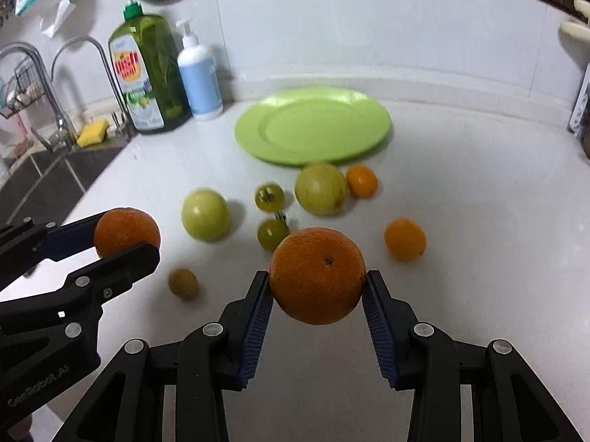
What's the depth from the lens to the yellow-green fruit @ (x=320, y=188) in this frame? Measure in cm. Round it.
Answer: Around 24 centimeters.
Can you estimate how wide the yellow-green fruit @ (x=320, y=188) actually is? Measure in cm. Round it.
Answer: I'd put it at 5 centimeters.
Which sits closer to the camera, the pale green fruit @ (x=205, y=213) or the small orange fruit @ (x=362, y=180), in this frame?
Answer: Closer: the pale green fruit
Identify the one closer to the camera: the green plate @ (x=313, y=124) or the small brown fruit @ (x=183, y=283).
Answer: Pretty sure it's the small brown fruit.
